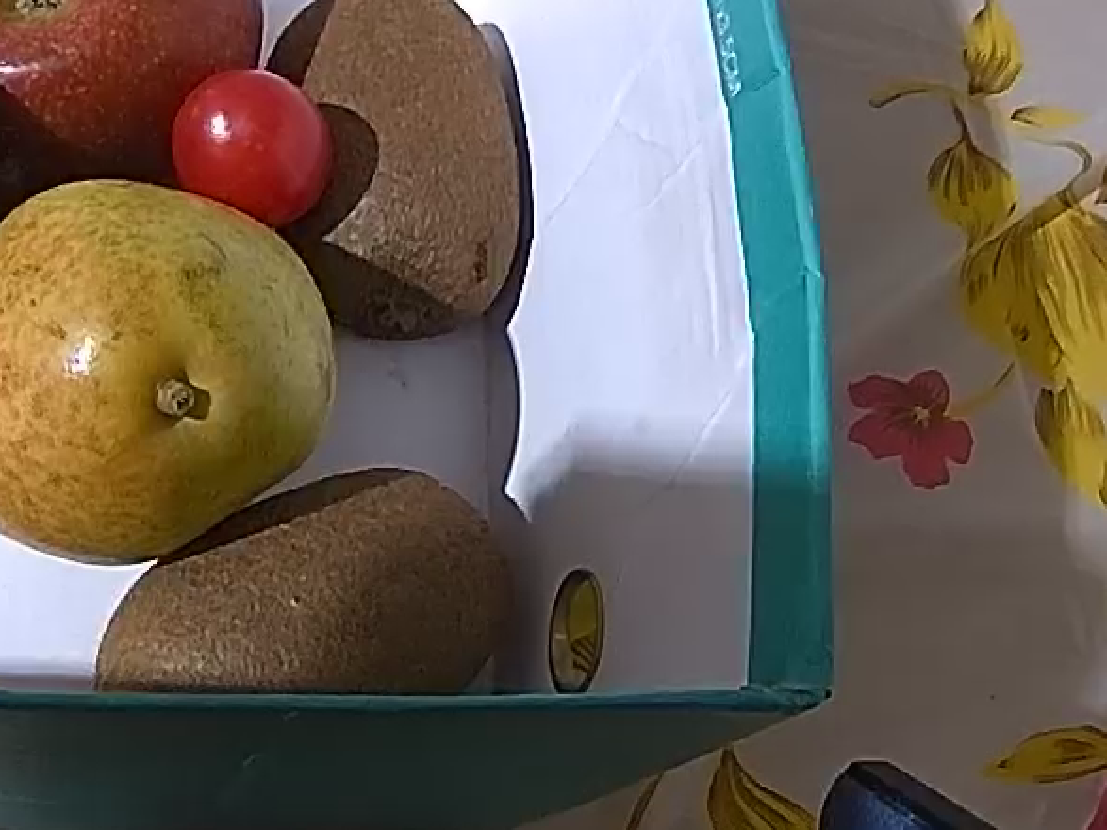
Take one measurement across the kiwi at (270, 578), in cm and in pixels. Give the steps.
Real span ≈ 5.6 cm
Opposite edges: (137, 577), (509, 582)
Span in the image = sqrt((509 - 137)^2 + (582 - 577)^2) = 372 px
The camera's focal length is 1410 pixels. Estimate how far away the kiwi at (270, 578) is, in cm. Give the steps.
Distance from the camera = focal length * real span / span in the image = 1410 * 5.6 / 372 = 21.2 cm
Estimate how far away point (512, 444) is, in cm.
24.2
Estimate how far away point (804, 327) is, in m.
0.149
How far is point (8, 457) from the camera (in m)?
0.187
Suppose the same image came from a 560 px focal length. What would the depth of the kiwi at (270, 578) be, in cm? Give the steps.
Distance from the camera = focal length * real span / span in the image = 560 * 5.6 / 372 = 8.4 cm
